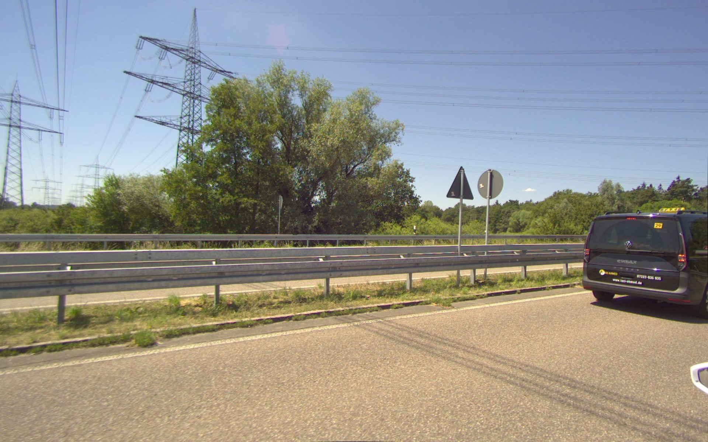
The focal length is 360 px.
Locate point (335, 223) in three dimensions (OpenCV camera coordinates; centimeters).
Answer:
(-216, -3, 3694)

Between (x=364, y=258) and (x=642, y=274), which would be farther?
(x=364, y=258)

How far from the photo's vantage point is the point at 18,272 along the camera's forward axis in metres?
4.44

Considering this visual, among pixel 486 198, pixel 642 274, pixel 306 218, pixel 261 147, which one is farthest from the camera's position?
pixel 306 218

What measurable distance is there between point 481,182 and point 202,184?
21352 mm

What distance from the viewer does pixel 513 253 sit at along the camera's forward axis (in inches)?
366

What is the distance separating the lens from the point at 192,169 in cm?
2555

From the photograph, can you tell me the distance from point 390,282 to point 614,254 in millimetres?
4256

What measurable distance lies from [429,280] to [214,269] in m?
5.17

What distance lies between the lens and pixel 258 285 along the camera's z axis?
8.29m

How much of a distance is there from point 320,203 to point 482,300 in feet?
87.3

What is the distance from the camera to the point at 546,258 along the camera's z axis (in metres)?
6.16

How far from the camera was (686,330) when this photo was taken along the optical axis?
533 cm

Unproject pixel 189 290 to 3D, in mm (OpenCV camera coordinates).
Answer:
(-3499, 1345, 7612)

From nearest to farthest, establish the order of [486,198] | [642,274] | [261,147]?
[642,274]
[486,198]
[261,147]

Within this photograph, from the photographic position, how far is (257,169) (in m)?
26.5

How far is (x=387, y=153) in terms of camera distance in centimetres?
3380

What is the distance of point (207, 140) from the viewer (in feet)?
89.2

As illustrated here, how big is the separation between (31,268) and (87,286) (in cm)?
99

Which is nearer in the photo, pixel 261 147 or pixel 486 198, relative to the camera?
pixel 486 198

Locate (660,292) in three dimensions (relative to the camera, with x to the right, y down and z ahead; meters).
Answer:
(4.35, 0.94, 5.20)

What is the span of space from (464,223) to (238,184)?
3202 cm
